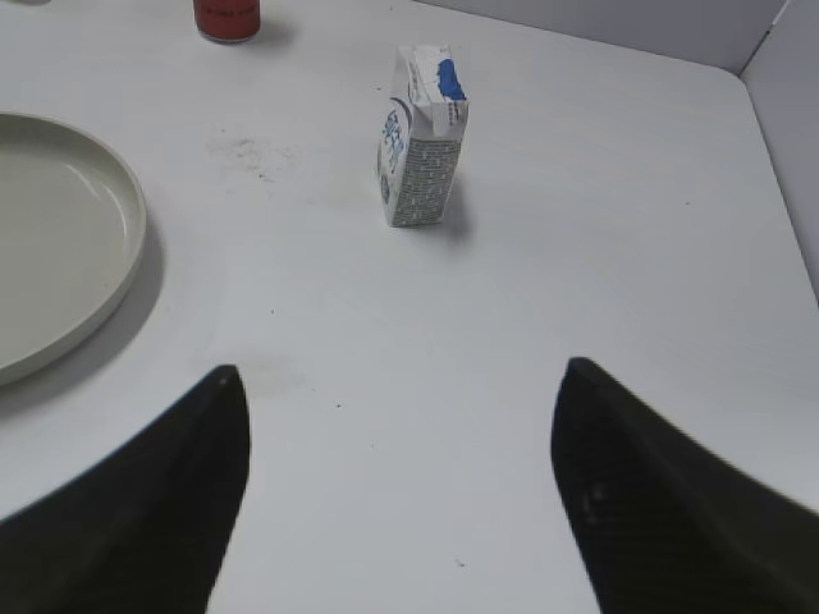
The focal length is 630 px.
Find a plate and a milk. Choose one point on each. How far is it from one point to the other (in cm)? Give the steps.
Plate: at (77, 218), depth ≈ 40.8 cm
Milk: at (421, 142), depth ≈ 38.6 cm
Difference across the image ≈ 22.6 cm
Depth difference = 40.8 - 38.6 = 2.2 cm
Straight-line distance = √(difference across the image² + depth difference²) = √(22.6² + 2.2²) = 22.7 cm
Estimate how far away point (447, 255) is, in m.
0.443
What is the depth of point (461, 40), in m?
0.626
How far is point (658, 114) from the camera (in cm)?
58.2
